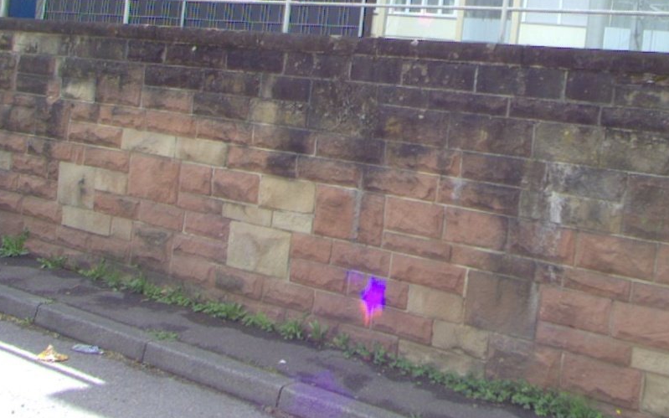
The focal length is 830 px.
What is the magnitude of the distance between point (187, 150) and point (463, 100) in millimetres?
2125

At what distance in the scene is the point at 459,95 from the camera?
4604 millimetres

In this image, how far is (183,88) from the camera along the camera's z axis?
580 cm

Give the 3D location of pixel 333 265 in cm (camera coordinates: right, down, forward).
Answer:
(0, 33, 513)

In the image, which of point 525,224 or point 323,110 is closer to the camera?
point 525,224

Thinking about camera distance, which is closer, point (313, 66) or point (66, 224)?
point (313, 66)

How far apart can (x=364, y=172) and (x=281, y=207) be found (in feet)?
2.24

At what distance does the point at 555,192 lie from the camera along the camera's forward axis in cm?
434

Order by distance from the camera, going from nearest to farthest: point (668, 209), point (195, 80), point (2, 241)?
point (668, 209), point (195, 80), point (2, 241)

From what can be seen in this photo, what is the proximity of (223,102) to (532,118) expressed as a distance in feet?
7.26

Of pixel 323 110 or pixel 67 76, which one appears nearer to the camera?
pixel 323 110

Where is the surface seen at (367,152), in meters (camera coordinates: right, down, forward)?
(0.20, -0.33, 4.95)

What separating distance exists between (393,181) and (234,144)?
1.27m

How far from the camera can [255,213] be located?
18.0ft

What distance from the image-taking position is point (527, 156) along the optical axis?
439 cm

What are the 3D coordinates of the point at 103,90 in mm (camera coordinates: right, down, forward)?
(-1716, -853, 6249)

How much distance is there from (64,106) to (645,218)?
14.7 feet

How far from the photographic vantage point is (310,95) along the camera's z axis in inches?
203

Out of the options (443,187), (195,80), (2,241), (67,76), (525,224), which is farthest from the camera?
(2,241)

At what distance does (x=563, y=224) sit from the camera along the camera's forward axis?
4.30 metres

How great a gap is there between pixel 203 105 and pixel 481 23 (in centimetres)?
327

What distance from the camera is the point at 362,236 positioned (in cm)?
500

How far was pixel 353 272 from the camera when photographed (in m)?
5.03
